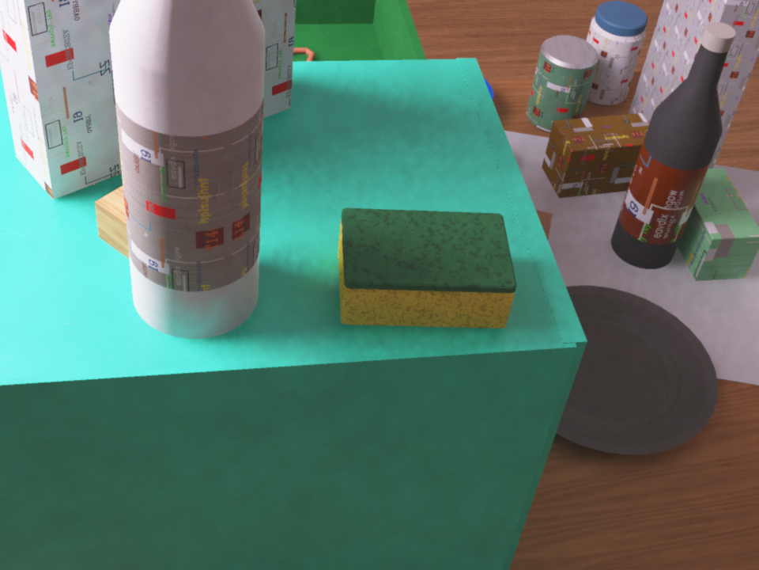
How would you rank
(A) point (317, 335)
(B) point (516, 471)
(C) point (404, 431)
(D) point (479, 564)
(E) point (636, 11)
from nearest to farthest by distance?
(A) point (317, 335), (C) point (404, 431), (B) point (516, 471), (D) point (479, 564), (E) point (636, 11)

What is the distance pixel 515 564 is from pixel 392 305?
1.436ft

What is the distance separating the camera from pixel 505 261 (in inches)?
26.42

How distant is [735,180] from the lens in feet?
4.721

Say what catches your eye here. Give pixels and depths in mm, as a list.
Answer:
- box [719, 232]: 1256 mm
- jar [615, 50]: 1458 mm

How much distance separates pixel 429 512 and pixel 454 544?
53mm

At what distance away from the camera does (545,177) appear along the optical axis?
1405 millimetres

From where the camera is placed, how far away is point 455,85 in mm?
862

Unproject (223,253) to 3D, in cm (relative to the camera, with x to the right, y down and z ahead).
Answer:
(-8.6, -1.7, 61.2)

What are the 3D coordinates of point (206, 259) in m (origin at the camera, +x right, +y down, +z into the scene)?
(-0.095, -0.014, 0.610)

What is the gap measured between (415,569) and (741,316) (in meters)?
0.597

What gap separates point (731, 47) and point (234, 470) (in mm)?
803

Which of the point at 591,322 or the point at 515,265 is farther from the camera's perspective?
the point at 591,322

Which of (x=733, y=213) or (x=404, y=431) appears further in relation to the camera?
(x=733, y=213)

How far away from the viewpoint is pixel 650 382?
117.2 centimetres

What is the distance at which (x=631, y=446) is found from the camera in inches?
43.19

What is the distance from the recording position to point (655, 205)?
123.7cm

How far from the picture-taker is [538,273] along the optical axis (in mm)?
721
